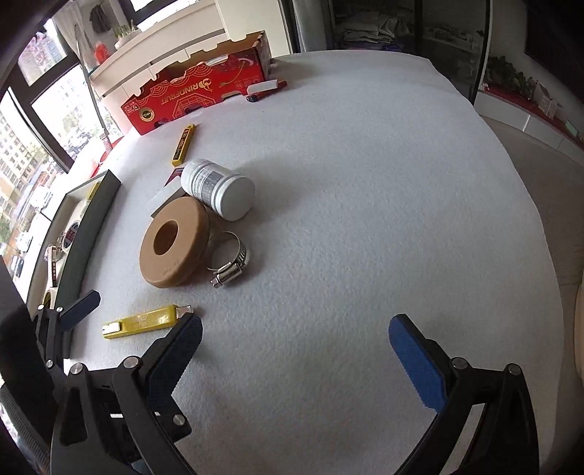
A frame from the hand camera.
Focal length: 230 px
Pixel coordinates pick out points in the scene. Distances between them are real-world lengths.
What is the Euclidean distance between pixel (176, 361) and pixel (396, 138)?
27.2 cm
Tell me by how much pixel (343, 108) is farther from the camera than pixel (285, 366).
11.7 cm
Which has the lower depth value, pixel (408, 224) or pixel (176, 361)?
Pixel (176, 361)
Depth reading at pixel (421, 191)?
17.5 cm
